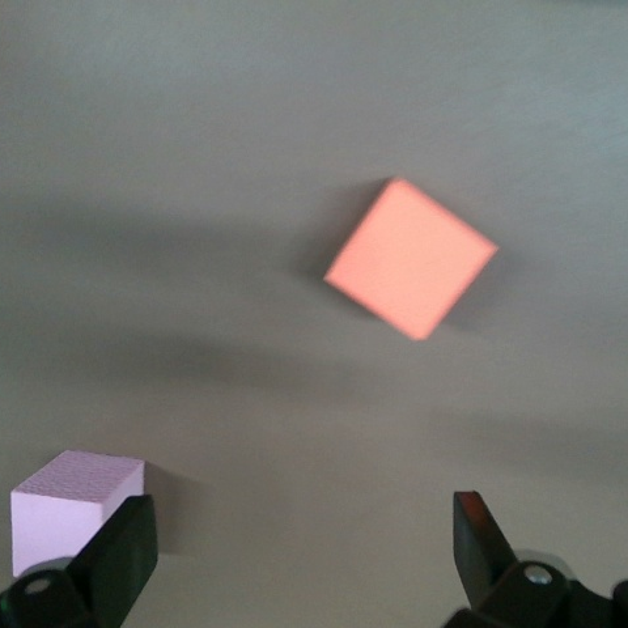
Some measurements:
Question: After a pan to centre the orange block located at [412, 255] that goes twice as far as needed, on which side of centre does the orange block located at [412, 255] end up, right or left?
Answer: Left

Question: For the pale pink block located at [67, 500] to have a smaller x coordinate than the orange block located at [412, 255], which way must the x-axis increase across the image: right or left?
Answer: Right

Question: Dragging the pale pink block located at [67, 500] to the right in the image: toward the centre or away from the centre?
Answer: Toward the centre

